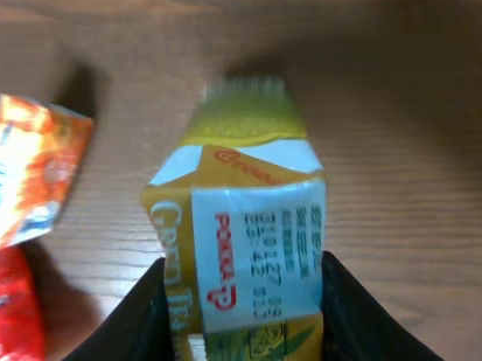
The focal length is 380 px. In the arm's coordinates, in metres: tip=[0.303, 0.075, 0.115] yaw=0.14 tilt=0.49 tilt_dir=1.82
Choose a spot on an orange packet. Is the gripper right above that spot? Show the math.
Orange packet: at (39, 134)
Where the gripper would land: (236, 288)
Offset right in the image ≈ -0.098 m
Offset up in the image ≈ 0.045 m
Image right, in the arm's axes = (cos(yaw), sin(yaw)) = (cos(0.14), sin(0.14)) = (0.990, 0.140)
Image up, in the arm's axes = (-sin(yaw), cos(yaw)) = (-0.140, 0.990)
Move = offset right * image right + offset up * image up = -0.098 * (0.990, 0.140) + 0.045 * (-0.140, 0.990) = (-0.103, 0.031) m
Target = tip + move = (0.303, 0.075) + (-0.103, 0.031) = (0.200, 0.106) m
Distance to move = sqrt((-0.103)^2 + 0.031^2) = 0.108 m
Lined up (within 0.02 m)? 0.108 >= 0.02, so no
